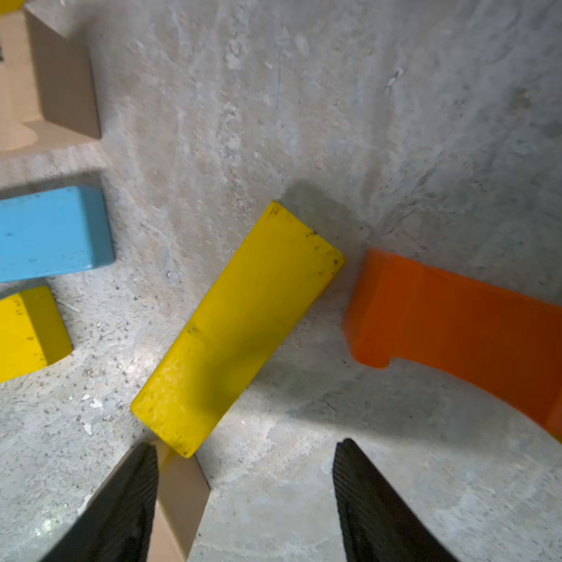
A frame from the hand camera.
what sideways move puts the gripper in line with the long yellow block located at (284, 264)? I'd say 0.015 m right.
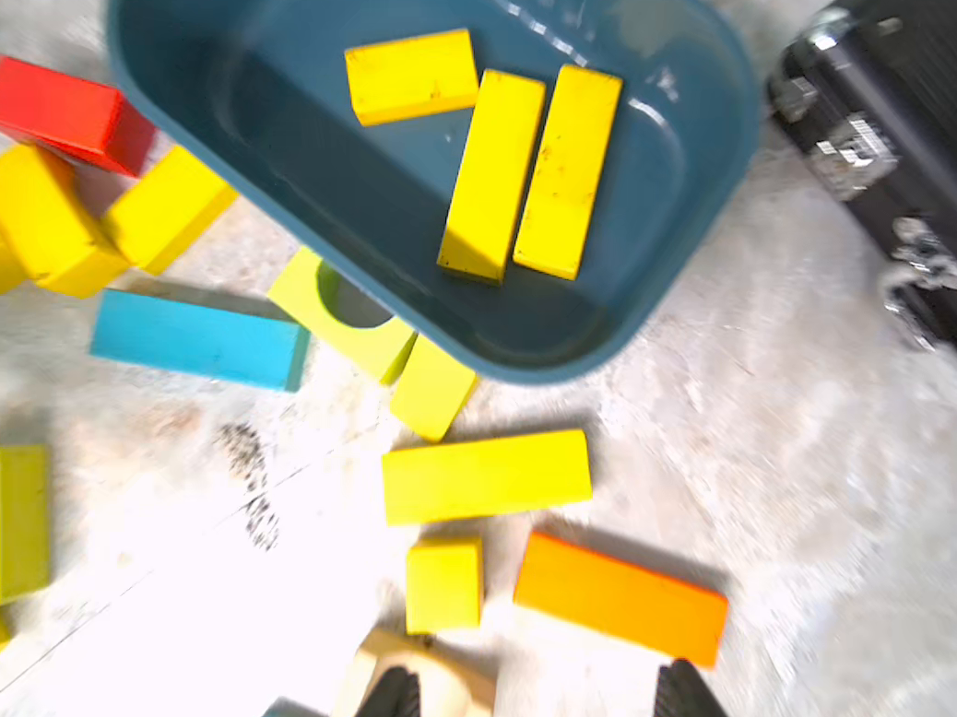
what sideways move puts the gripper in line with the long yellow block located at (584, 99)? I'd say 0.029 m right.
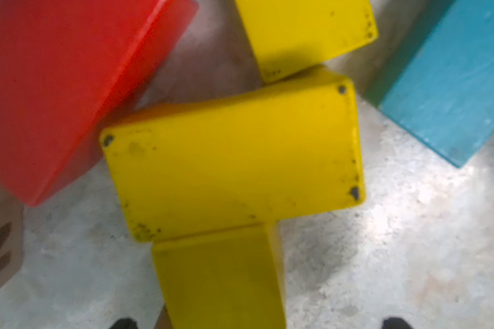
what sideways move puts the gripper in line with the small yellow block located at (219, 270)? I'd say 0.010 m left.
